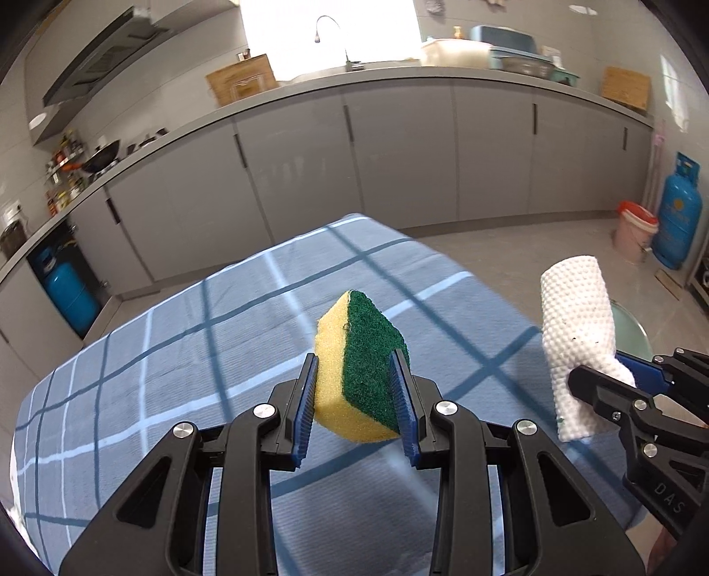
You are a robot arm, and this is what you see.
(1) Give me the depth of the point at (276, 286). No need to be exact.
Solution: around 33 cm
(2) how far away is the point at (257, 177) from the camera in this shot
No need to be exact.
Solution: around 100 cm
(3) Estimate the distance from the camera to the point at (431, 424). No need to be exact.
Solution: around 8 cm
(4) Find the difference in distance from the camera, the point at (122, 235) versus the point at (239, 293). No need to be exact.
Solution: around 75 cm
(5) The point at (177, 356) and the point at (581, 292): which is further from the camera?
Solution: the point at (177, 356)
